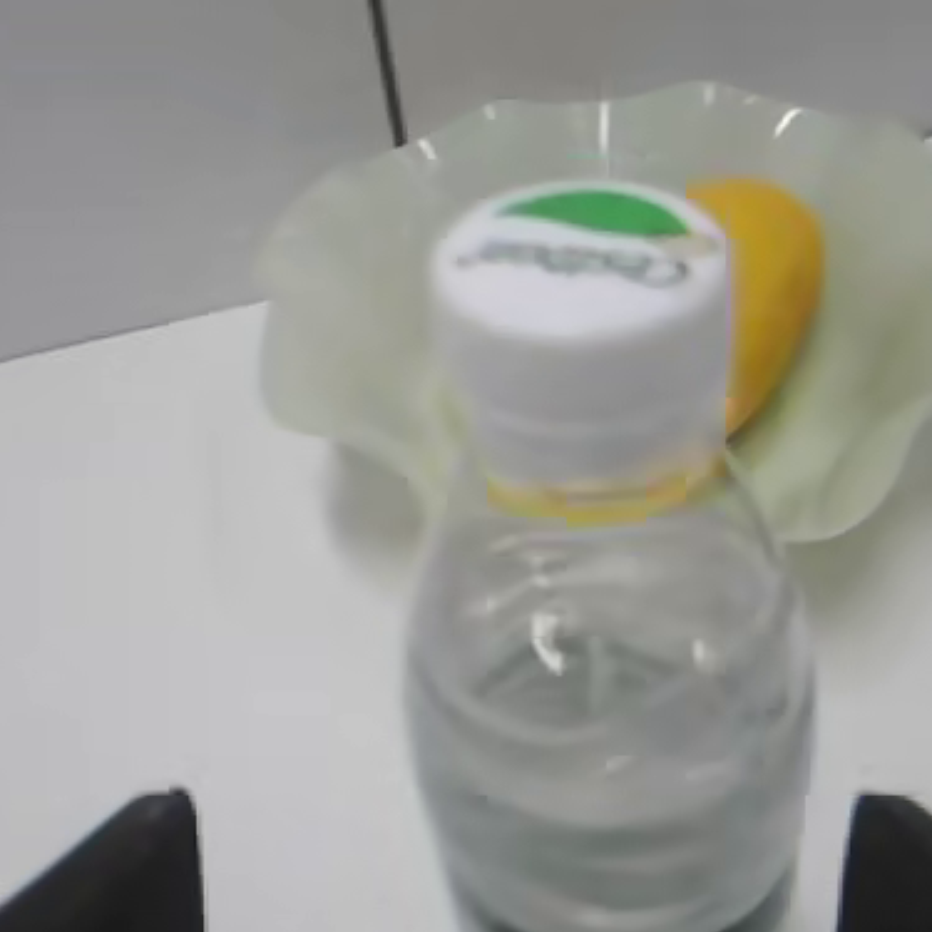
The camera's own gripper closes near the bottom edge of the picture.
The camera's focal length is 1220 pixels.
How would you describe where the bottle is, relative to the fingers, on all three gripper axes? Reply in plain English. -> The three-part move needed to put the fingertips on the bottle is 1.2 cm right, 0.9 cm up and 3.5 cm forward.
